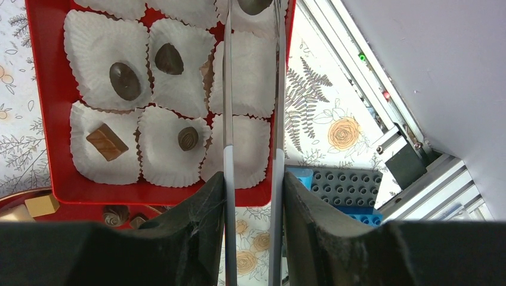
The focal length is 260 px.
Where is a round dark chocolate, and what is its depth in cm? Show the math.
Location: (169, 64)
Opposite edges: (158, 50), (181, 73)
Apparent size = √((181 - 158)² + (73 - 50)²) = 33 px
Actual size ≈ 2.9 cm
Distance from the camera = focal length × actual size / apparent size = 260 × 2.9 / 33 = 22.8 cm
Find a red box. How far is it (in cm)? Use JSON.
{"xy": [76, 190], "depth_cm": 24.6}
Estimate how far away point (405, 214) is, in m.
0.36
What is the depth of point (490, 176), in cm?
32.5
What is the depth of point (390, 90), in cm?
35.9
